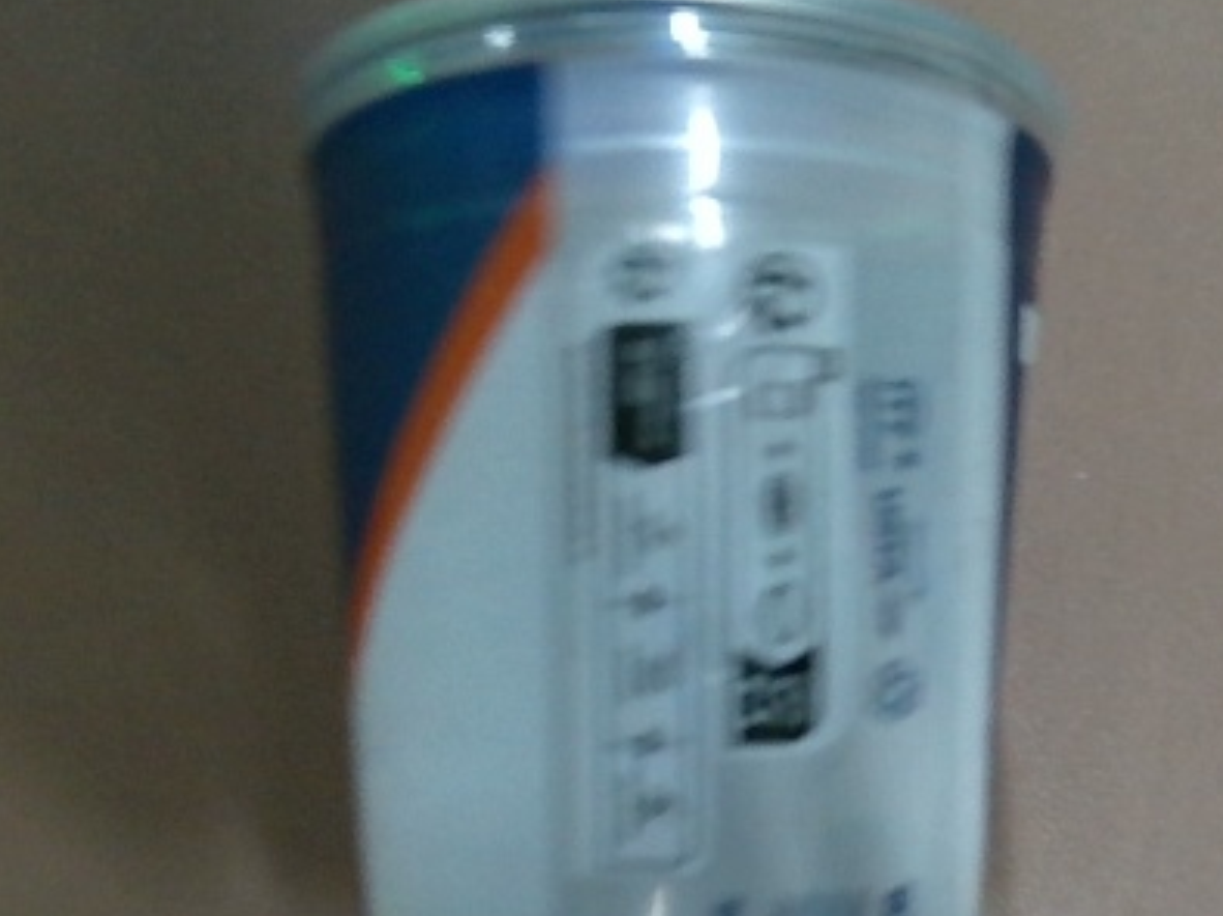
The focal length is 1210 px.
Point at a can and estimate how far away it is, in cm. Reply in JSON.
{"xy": [684, 231], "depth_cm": 9.0}
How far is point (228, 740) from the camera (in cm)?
16.1
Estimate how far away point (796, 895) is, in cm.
9.7
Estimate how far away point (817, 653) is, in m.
0.096
